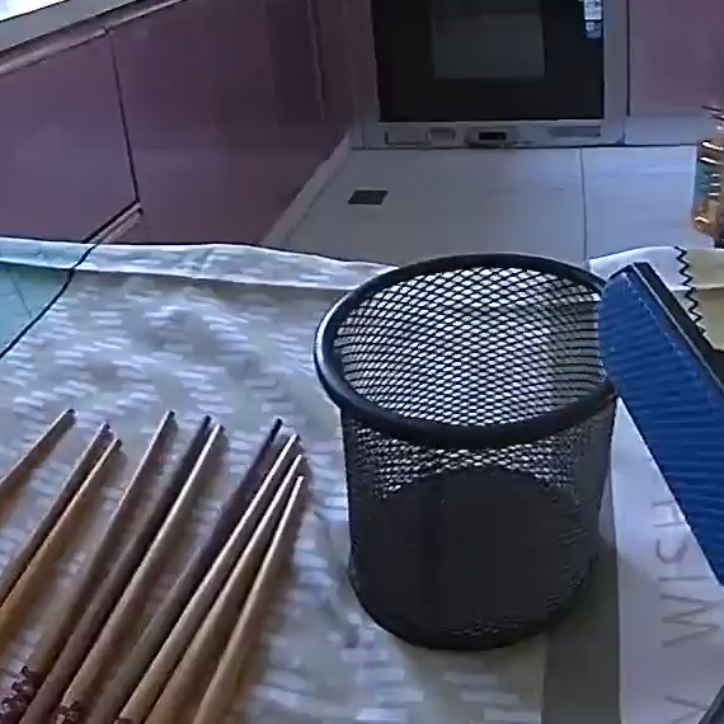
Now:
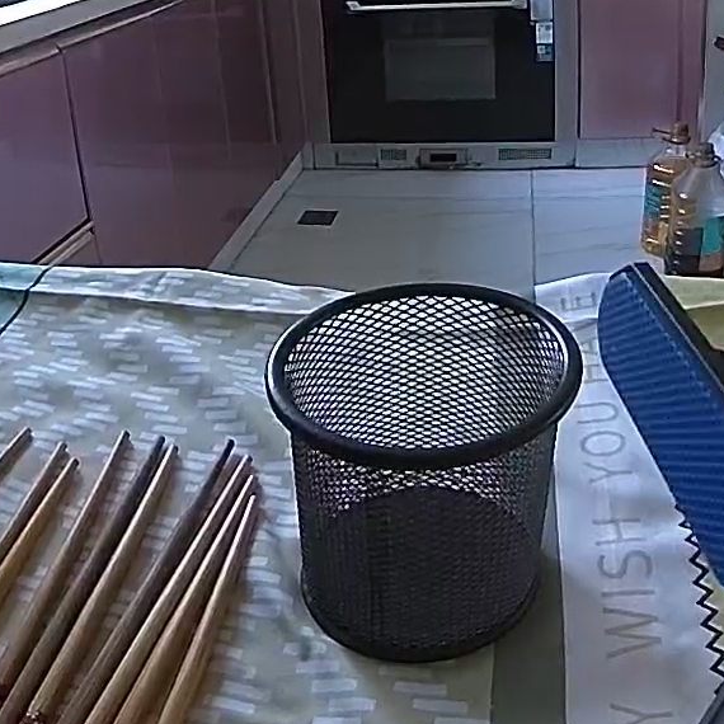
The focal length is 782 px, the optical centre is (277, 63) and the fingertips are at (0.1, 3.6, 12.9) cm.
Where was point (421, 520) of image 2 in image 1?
[473, 501]
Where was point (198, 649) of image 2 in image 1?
[240, 636]
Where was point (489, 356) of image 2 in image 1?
[545, 329]
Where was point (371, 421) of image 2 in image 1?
[423, 398]
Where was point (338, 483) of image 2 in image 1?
[389, 462]
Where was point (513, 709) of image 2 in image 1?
[566, 701]
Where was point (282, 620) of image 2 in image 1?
[329, 607]
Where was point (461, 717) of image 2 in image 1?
[512, 709]
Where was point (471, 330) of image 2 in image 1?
[526, 303]
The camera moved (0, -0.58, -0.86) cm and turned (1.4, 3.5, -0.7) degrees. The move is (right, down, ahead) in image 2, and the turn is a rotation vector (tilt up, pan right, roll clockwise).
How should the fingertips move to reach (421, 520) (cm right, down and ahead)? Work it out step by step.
In image 1: (473, 501)
Lens distortion: too large to triangulate
Estimated depth ≈ 17.4 cm
Right of the camera ≈ 3.7 cm
Down from the camera ≈ 11.8 cm
From the fingertips = (right, down, depth) - fingertips = (3.7, 11.8, 17.4) - (0.1, 3.6, 12.9) = (3.6, 8.2, 4.5) cm
If I closed now, would that point be between the fingertips? no
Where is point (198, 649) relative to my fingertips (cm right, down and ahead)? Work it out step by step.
In image 1: (240, 636)
Lens distortion: too large to triangulate
Estimated depth ≈ 19.7 cm
Right of the camera ≈ -2.5 cm
Down from the camera ≈ 18.7 cm
From the fingertips = (right, down, depth) - fingertips = (-2.5, 18.7, 19.7) - (0.1, 3.6, 12.9) = (-2.6, 15.1, 6.8) cm
If I closed now, would that point be between the fingertips? no
